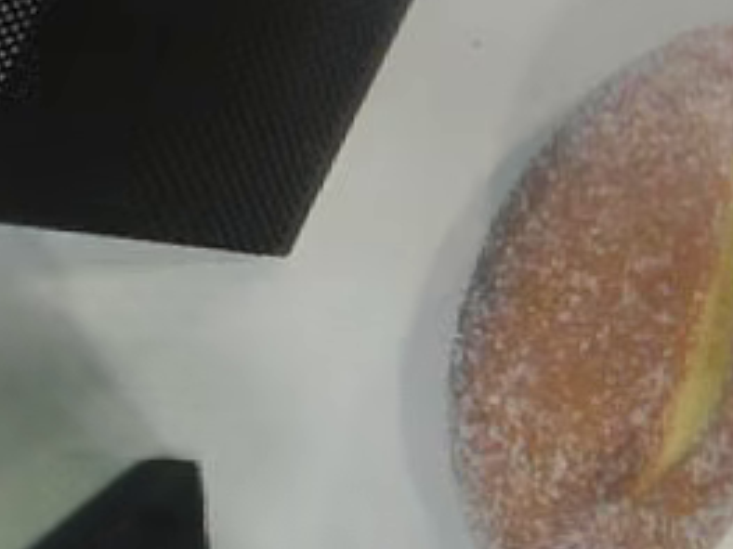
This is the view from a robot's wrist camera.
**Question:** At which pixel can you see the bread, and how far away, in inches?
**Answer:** x=645, y=324, 9 in

